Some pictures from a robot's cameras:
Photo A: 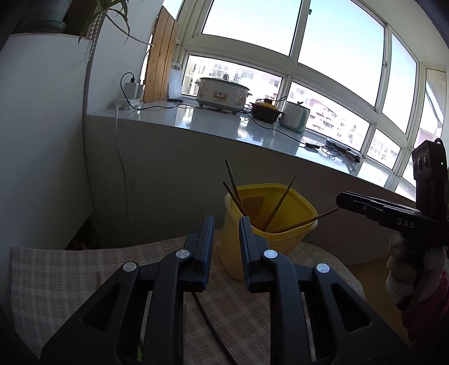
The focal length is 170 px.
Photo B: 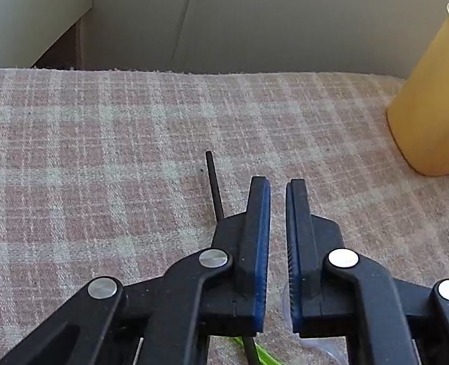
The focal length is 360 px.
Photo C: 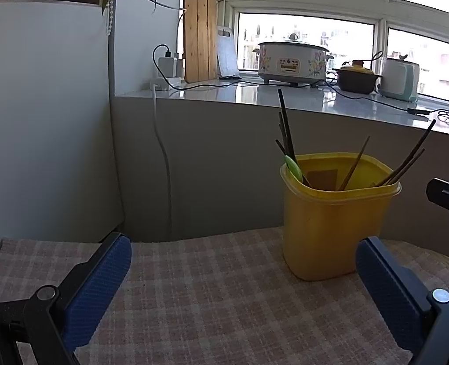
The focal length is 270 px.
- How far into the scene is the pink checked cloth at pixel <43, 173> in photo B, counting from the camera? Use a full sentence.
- The distance between the camera and the pink checked cloth at pixel <43, 173> in photo B comes out to 20.7 cm.
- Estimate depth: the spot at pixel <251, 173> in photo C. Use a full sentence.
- The distance between the camera and the spot at pixel <251, 173> in photo C comes out to 50.4 cm.
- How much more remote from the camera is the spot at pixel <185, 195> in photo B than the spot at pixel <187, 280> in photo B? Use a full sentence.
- The difference in camera distance, the spot at pixel <185, 195> in photo B minus the spot at pixel <187, 280> in photo B, is 15.2 cm.
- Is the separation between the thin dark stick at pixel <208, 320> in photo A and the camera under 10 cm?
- no
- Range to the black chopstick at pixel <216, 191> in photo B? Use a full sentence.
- The depth of the black chopstick at pixel <216, 191> in photo B is 23.7 cm.
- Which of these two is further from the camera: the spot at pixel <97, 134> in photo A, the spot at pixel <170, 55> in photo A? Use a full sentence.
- Looking at the spot at pixel <97, 134> in photo A and the spot at pixel <170, 55> in photo A, the one further back is the spot at pixel <170, 55> in photo A.
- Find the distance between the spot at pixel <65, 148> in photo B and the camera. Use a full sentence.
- Measured from the camera, the spot at pixel <65, 148> in photo B is 22.0 cm away.
